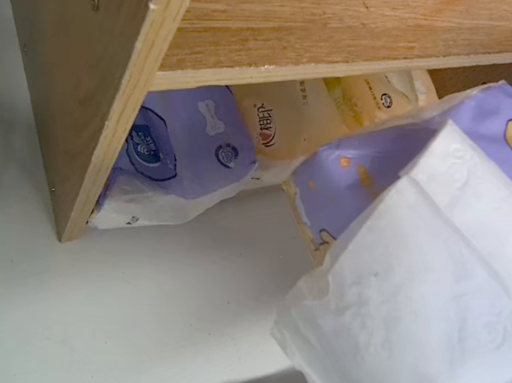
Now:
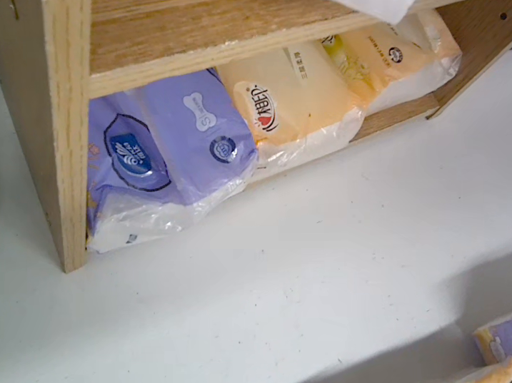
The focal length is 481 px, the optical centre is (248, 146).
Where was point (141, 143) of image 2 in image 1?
[154, 136]
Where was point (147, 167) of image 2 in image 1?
[156, 158]
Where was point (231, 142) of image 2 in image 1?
[234, 150]
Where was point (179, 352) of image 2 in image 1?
[154, 333]
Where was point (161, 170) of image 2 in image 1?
[170, 163]
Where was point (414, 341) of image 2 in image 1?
hidden
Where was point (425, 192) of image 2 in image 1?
hidden
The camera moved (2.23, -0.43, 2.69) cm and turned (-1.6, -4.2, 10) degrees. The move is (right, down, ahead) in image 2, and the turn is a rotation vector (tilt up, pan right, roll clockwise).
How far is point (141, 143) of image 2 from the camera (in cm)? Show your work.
Same point in image 1: (154, 136)
Lens distortion: small
With the camera's turn undone = (154, 136) rotated by (1.6, 4.2, -10) degrees = (188, 136)
Disparity in x = 188 − 141 = 47 px
Pixels from centre = 188 − 248 = -60 px
Depth = (focal length × move right − pixels from centre × move ahead) ÷ disparity = (481 × 2.23 − (-60) × 2.69) ÷ 47 = (1072.63 − (-161.4)) ÷ 47 = 1234.03 ÷ 47 = 26.3 cm
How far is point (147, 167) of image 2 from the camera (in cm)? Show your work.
Same point in image 1: (156, 158)
Lens distortion: small
With the camera's turn undone = (156, 158) rotated by (1.6, 4.2, -10) degrees = (194, 157)
Disparity in x = 194 − 147 = 47 px
Pixels from centre = 194 − 248 = -54 px
Depth = (focal length × move right − pixels from centre × move ahead) ÷ disparity = (481 × 2.23 − (-54) × 2.69) ÷ 47 = (1072.63 − (-145.26)) ÷ 47 = 1217.89 ÷ 47 = 25.9 cm
